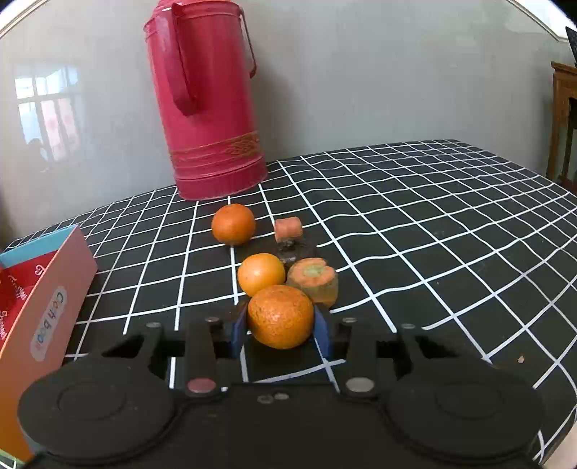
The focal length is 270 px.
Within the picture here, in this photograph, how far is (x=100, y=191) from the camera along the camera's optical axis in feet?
1.494

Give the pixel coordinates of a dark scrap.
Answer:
[292,250]

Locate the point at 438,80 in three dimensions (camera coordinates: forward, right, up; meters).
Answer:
(0.477, 0.375, 0.395)

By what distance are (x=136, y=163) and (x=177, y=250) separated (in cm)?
30.0

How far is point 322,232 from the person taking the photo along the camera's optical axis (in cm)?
25.9

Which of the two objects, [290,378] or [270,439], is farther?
[290,378]

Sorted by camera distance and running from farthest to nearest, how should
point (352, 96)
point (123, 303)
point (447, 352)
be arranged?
point (352, 96) > point (123, 303) > point (447, 352)

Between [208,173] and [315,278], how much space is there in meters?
0.253

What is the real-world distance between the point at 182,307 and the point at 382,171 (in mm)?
338

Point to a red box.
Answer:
[43, 299]

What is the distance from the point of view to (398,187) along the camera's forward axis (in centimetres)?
33.1

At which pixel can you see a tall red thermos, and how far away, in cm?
(205,97), 29.9 cm

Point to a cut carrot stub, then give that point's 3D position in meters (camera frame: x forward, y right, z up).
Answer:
[314, 282], at (0.169, 0.020, -0.024)

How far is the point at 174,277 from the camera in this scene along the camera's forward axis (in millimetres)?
230

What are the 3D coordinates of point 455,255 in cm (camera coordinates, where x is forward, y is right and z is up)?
(20.1, 15.1, -1.0)

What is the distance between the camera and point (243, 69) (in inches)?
12.68

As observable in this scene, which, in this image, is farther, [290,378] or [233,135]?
[233,135]

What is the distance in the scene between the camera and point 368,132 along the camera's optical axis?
517 mm

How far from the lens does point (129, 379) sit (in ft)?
0.182

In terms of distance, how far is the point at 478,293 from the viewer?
0.160 meters

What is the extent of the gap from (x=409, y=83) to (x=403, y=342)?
0.607m
